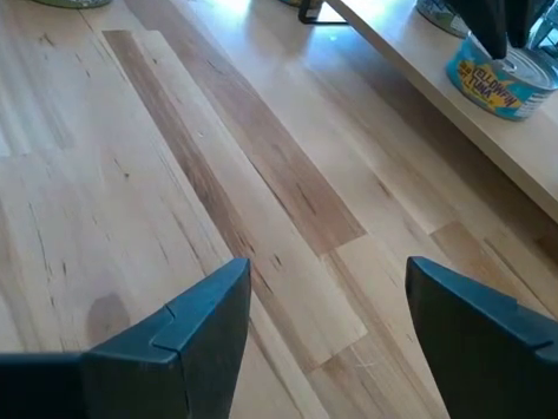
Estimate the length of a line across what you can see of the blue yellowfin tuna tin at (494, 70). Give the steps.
True size ≈ 7.8 cm
Opposite edges: (460, 47), (541, 103)
Apparent size = sqrt((541 - 460)^2 + (103 - 47)^2) = 98 px
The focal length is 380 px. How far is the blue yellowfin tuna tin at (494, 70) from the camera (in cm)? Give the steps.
Depth = focal length * true size / apparent size = 380 * 7.8 / 98 = 30.2 cm
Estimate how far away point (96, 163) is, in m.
0.21
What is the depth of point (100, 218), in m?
0.19
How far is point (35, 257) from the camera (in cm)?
16.7
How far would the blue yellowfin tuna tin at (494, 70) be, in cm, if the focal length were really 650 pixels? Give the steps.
Depth = focal length * true size / apparent size = 650 * 7.8 / 98 = 51.7 cm
